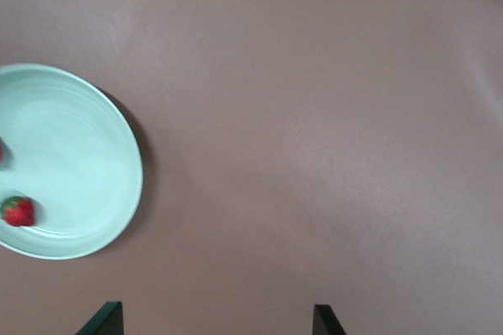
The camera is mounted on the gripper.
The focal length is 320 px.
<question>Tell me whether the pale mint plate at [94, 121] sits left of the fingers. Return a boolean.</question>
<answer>true</answer>
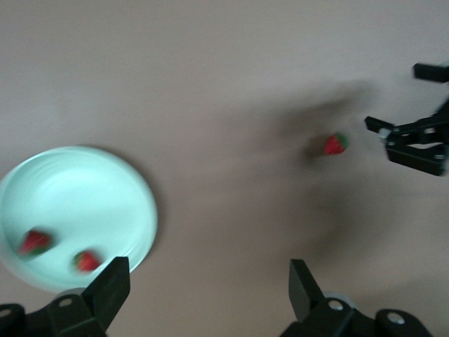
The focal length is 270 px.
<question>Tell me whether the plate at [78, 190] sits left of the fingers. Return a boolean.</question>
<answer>true</answer>
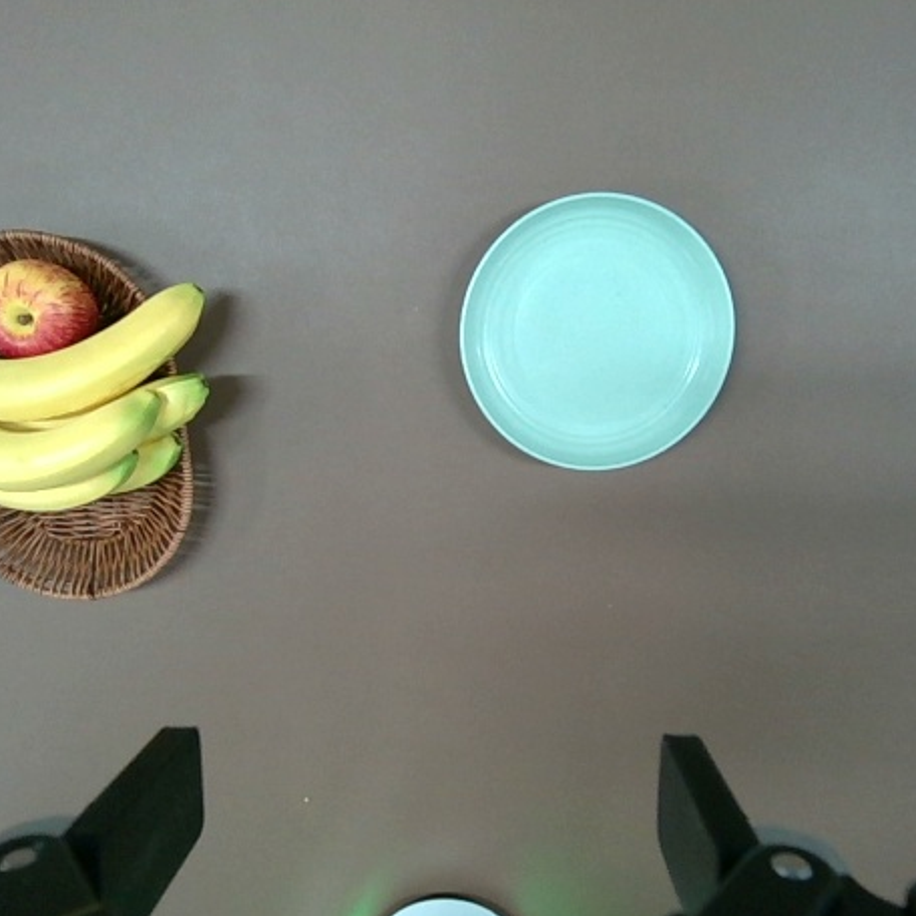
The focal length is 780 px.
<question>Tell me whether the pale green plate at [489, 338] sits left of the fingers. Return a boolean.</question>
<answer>false</answer>
